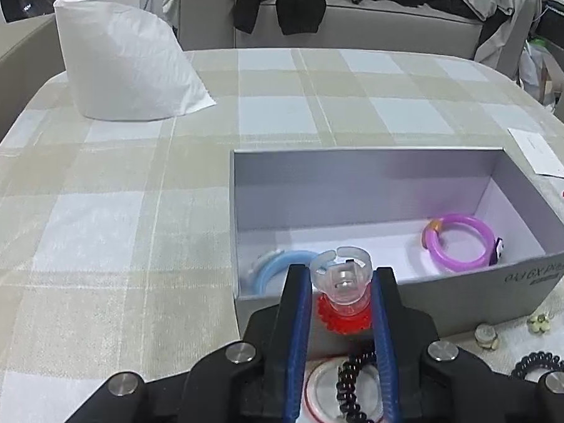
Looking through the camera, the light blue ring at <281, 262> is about 20.9 cm away.
